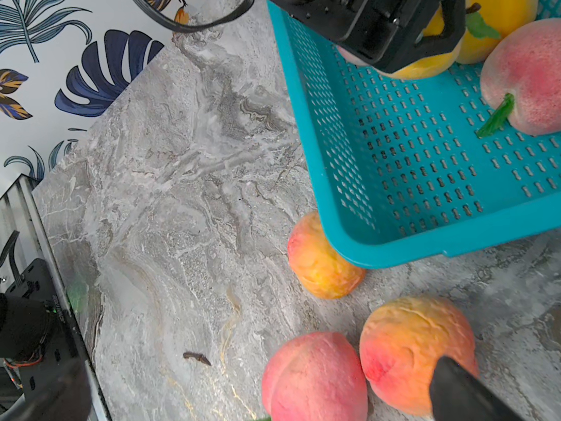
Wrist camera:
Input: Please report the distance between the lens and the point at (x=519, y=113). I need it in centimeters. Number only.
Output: 27.2
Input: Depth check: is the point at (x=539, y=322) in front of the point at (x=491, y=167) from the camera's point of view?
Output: Yes
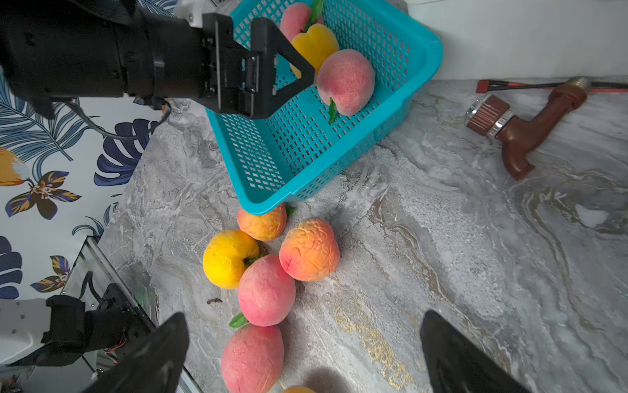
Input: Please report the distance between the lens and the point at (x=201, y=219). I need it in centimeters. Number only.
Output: 45.2
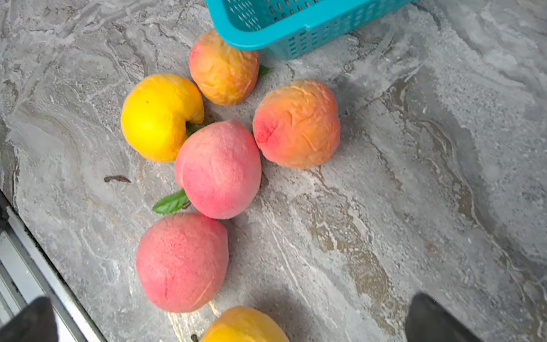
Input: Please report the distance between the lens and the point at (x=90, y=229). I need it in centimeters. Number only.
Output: 37.1
